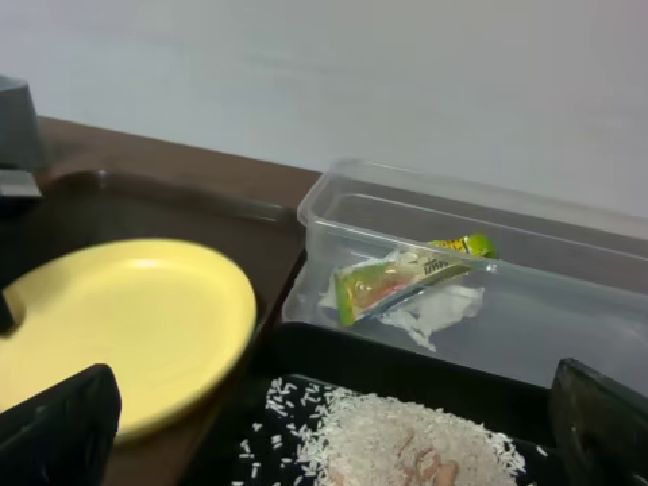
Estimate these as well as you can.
Relative to my fingers, the pale yellow plate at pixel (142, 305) is on my left.
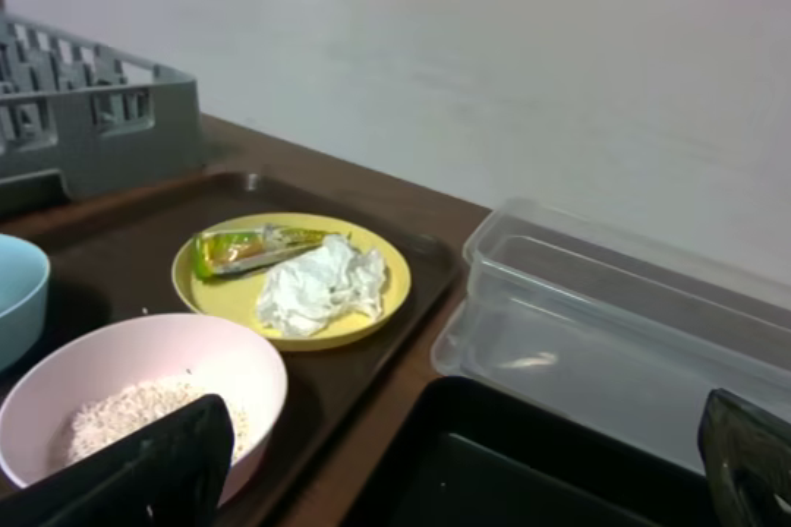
Relative to my fingers, the pale yellow plate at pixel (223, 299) is on my left.
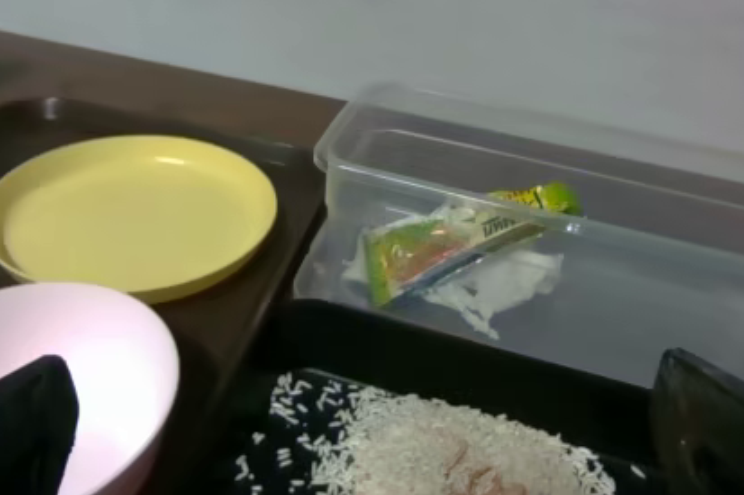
Relative to my fingers, the pale yellow plate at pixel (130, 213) is on my left.
